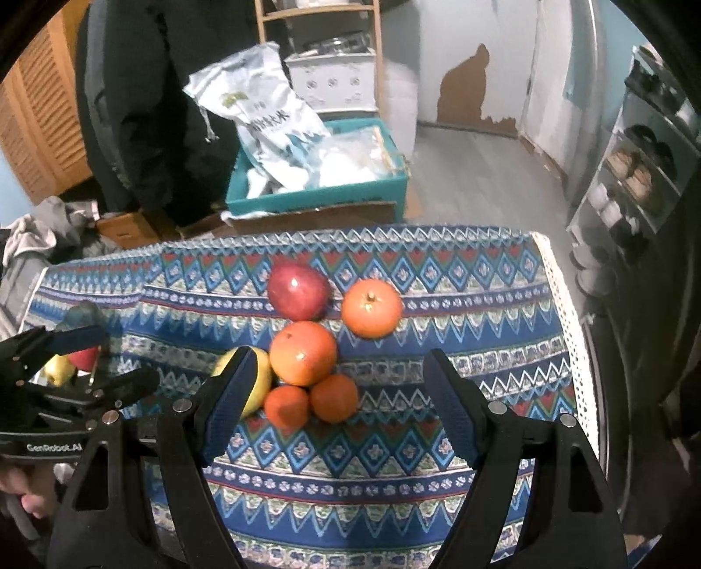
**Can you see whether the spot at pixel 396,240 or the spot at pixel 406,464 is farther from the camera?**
the spot at pixel 396,240

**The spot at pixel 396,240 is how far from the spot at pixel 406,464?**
263mm

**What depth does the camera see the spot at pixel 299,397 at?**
230mm

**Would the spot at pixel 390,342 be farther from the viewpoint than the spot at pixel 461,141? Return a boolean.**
false

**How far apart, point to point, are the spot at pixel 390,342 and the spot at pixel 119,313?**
422mm

